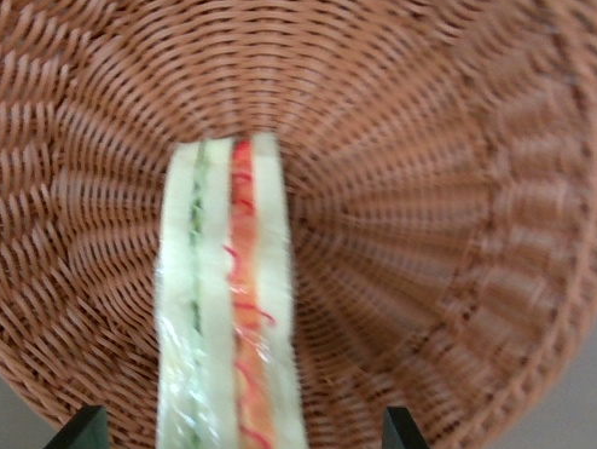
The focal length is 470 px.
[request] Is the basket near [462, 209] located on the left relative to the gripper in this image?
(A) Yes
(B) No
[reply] B
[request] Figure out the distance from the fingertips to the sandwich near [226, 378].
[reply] 1.6 centimetres.
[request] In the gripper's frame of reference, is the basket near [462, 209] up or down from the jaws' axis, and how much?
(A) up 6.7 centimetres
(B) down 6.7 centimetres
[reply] A
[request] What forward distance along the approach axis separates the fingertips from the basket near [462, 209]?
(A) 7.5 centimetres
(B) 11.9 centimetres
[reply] A
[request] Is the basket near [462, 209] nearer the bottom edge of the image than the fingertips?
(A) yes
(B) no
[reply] B
